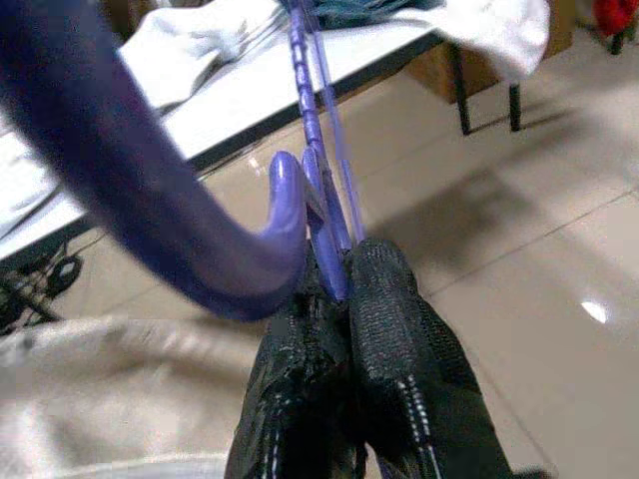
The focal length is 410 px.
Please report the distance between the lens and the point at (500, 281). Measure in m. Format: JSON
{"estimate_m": 0.878}
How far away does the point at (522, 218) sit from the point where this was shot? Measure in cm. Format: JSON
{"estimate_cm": 97.1}
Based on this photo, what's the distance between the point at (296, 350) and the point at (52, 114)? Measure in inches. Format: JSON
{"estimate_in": 1.7}
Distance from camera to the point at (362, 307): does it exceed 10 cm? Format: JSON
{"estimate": false}
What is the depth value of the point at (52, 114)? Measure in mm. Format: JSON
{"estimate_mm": 33}
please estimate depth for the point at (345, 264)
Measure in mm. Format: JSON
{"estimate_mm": 79}
